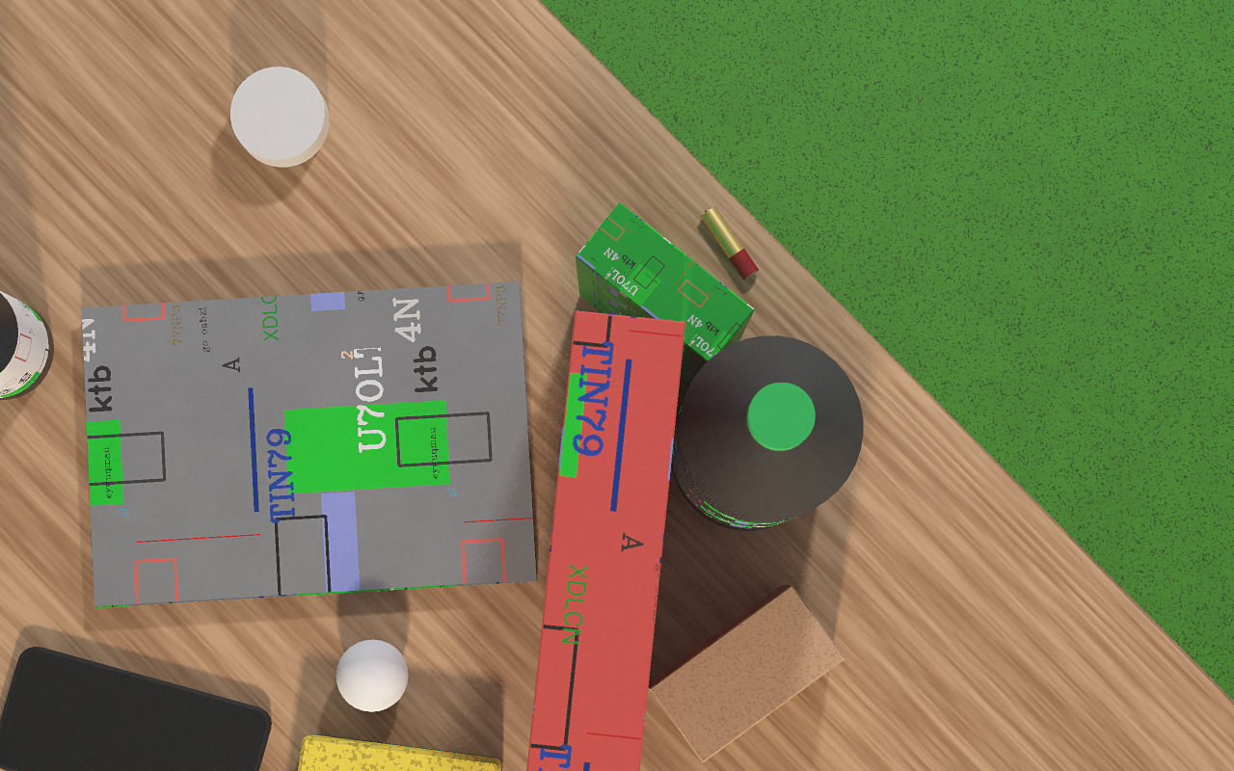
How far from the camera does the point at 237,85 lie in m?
1.523

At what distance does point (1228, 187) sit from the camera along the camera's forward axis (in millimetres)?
2314

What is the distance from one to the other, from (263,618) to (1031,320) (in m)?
0.997

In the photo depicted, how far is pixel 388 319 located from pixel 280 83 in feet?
0.479

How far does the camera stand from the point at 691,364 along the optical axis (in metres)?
1.407

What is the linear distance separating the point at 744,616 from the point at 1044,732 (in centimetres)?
19.2

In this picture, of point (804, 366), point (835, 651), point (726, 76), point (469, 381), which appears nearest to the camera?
point (804, 366)

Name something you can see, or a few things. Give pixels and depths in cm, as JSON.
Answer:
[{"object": "box", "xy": [658, 286], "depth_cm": 134.1}]

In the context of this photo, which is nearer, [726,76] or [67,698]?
[67,698]

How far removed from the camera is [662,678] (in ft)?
4.608

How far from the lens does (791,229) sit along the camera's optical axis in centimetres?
231.1

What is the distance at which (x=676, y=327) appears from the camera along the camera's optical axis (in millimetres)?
1225

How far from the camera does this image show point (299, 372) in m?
1.497

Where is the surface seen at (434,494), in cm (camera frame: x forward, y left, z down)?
(149.2, 10.2, 6.1)

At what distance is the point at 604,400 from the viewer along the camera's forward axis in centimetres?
122.3

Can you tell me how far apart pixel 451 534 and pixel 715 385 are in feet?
0.936

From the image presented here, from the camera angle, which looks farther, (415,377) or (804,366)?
(415,377)

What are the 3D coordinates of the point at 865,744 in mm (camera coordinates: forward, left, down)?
(1493, -139, 201)
